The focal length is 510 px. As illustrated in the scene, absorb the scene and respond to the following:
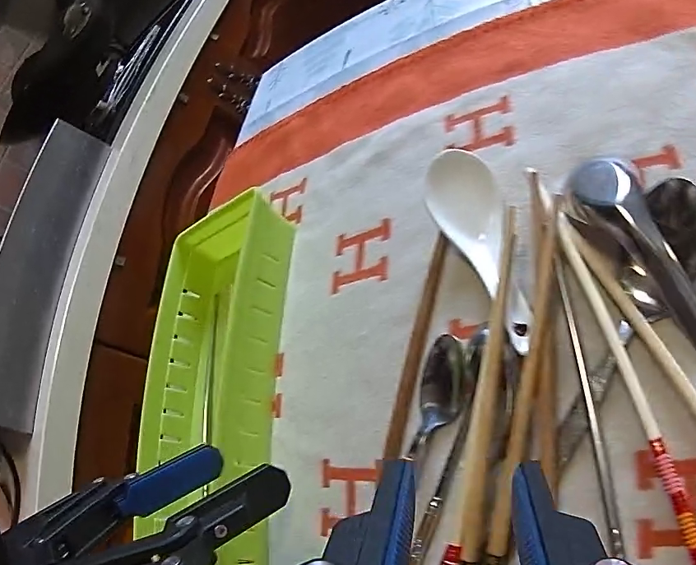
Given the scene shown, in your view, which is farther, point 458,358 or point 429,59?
point 429,59

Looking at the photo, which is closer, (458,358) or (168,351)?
(458,358)

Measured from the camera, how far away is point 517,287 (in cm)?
23.6

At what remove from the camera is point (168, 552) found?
0.148 m

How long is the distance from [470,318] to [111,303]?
42.2 cm

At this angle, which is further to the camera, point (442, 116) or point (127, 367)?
point (127, 367)

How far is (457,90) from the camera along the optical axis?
0.331 m

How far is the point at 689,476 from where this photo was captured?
5.96 inches

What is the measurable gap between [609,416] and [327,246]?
224 millimetres

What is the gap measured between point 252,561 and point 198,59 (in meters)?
0.636

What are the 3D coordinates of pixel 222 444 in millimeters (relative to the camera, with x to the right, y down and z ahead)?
(-78, 93, 286)

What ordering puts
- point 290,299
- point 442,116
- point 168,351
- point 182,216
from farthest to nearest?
point 182,216 > point 168,351 > point 290,299 > point 442,116

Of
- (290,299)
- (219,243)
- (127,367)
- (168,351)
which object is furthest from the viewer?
(127,367)

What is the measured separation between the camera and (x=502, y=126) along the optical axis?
11.43 inches

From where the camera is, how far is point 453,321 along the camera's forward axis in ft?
0.849

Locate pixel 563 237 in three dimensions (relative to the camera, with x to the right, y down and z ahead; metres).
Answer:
(0.099, -0.023, 0.220)

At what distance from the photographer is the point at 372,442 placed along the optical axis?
0.865ft

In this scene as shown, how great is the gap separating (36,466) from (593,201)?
51.2 centimetres

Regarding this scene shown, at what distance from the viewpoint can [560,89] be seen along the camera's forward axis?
0.891ft

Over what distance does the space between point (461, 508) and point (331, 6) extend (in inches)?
38.43

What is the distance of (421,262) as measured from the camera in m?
0.289

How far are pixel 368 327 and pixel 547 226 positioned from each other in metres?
0.122

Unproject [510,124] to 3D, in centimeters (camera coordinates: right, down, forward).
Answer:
(9.4, -9.9, 28.6)
